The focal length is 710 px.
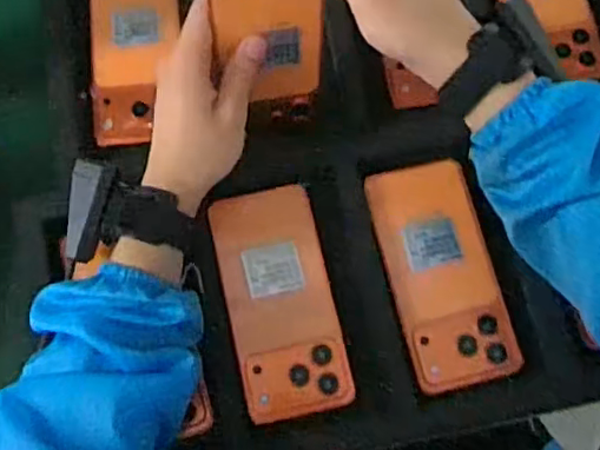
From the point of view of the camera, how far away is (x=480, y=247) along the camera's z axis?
523 mm

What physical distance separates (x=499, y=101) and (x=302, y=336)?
206 millimetres

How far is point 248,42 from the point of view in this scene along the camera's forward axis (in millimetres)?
479

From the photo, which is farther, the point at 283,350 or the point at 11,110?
the point at 11,110

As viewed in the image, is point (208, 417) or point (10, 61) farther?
point (10, 61)

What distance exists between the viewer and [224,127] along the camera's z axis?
470 mm

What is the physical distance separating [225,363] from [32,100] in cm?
31.1

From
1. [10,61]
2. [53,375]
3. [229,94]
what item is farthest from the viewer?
[10,61]

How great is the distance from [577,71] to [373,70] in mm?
168

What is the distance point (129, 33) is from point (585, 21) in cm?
38.3

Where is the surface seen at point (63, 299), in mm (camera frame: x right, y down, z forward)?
(-146, 46, 437)

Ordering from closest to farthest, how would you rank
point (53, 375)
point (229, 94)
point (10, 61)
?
point (53, 375)
point (229, 94)
point (10, 61)

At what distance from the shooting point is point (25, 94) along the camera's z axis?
0.635m

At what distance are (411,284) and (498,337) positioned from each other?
0.227 ft

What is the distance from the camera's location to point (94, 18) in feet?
1.982

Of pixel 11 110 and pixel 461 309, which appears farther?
pixel 11 110

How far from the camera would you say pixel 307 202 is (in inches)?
20.83

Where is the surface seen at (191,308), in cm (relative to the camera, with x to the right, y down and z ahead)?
(-6.8, 5.2, 44.8)

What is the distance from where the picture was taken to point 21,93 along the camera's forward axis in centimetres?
63.4

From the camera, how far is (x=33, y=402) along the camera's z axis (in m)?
0.407

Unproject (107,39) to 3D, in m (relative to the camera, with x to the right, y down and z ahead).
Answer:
(-0.163, -0.157, 0.599)

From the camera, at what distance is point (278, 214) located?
20.76 inches

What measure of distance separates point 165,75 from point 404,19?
164 millimetres
